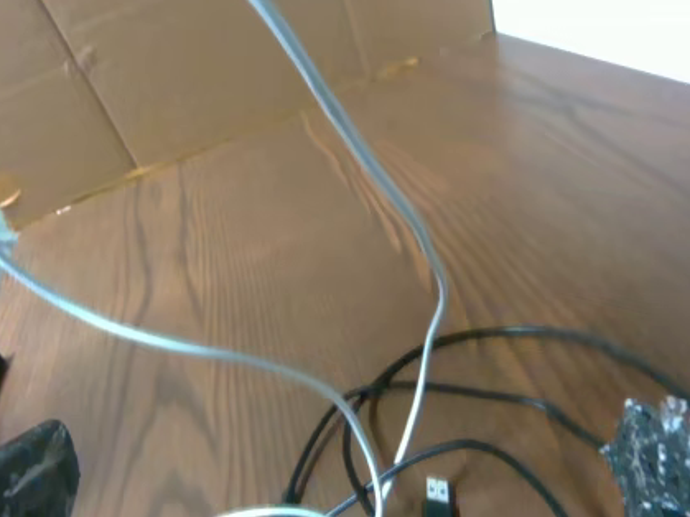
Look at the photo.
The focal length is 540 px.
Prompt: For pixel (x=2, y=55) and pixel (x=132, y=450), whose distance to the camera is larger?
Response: Pixel (x=2, y=55).

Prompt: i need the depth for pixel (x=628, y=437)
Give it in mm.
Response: About 89 mm.

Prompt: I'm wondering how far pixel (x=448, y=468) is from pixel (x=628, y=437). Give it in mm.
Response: About 220 mm.

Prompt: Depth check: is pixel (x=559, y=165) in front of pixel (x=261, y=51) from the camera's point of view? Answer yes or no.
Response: Yes.

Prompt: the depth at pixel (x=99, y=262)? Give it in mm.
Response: About 624 mm.

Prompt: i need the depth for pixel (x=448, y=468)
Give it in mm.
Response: About 292 mm.

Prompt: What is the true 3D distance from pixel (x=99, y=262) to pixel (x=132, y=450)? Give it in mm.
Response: About 319 mm.

